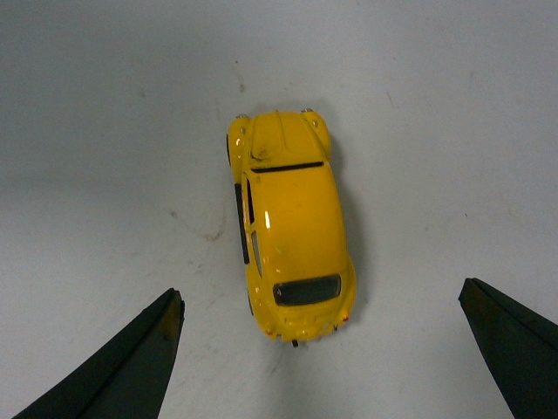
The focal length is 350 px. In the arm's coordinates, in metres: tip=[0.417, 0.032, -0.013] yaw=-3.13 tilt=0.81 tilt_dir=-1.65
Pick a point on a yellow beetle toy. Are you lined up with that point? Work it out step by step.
Yellow beetle toy: pixel (290, 228)
Going straight down, the gripper lands at: (291, 296)
Offset right in the picture ≈ -0.002 m
Offset up in the picture ≈ 0.025 m
Picture right, in the arm's axes = (cos(yaw), sin(yaw)) = (cos(-3.13), sin(-3.13)) = (-1.000, -0.012)
Picture up, in the arm's axes = (-sin(yaw), cos(yaw)) = (0.012, -1.000)
Move = offset right × picture right + offset up × picture up = -0.002 × (-1.000, -0.012) + 0.025 × (0.012, -1.000) = (0.002, -0.025) m
Target = tip + move = (0.417, 0.032) + (0.002, -0.025) = (0.419, 0.007) m
Length of the move = √(0.002² + (-0.025)²) = 0.025 m
Lined up (within 0.02 m)? 0.025 ≥ 0.02, so no
